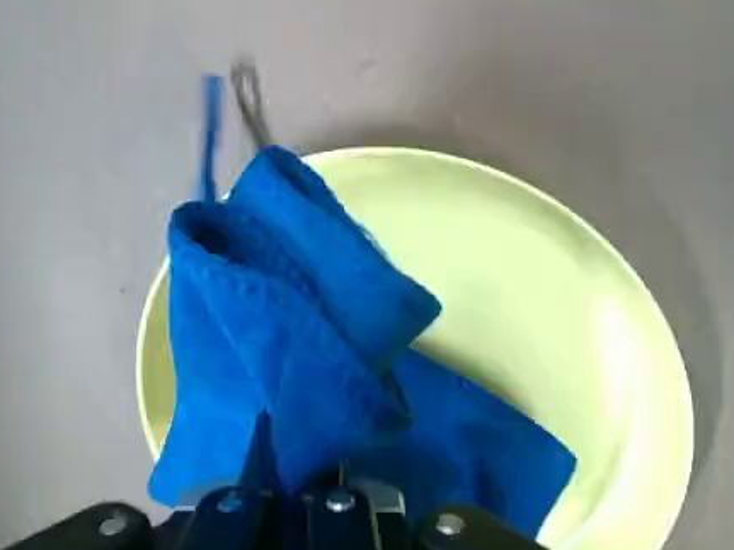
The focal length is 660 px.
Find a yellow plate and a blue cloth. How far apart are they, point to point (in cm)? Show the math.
Yellow plate: at (550, 322), depth ≈ 20.5 cm
Blue cloth: at (297, 322), depth ≈ 12.6 cm
Gap across the image ≈ 7.5 cm
Depth gap = 20.5 - 12.6 = 7.9 cm
Distance = √(gap across the image² + depth gap²) = √(7.5² + 7.9²) = 10.9 cm
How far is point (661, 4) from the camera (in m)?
0.18
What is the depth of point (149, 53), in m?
0.22
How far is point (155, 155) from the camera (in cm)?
23.3
